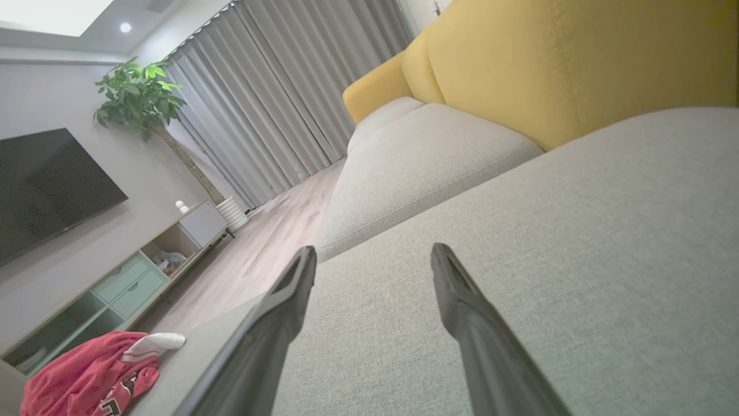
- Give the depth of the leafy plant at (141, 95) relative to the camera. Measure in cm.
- 261.1cm
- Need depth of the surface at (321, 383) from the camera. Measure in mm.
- 255mm
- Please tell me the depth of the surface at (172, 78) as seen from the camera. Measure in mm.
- 3341mm
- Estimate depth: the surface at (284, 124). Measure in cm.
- 353.8cm
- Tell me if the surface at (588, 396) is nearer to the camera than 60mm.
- no
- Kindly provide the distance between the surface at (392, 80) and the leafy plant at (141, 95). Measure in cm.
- 236.6cm
